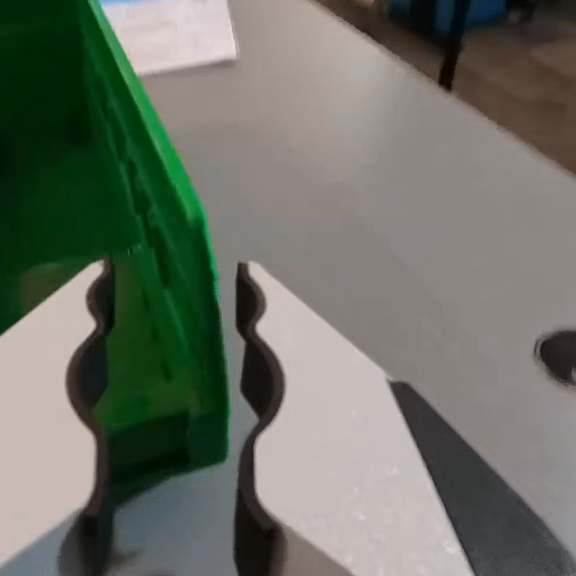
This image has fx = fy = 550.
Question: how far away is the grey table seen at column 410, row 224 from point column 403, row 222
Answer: 3 millimeters.

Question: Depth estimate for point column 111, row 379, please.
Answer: 206 millimeters.

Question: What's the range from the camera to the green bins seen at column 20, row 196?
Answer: 306 millimeters.

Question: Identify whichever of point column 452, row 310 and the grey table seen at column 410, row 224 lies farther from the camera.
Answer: The grey table seen at column 410, row 224.

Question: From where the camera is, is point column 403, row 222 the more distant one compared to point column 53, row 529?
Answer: Yes.

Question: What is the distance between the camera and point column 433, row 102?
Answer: 391 millimeters.

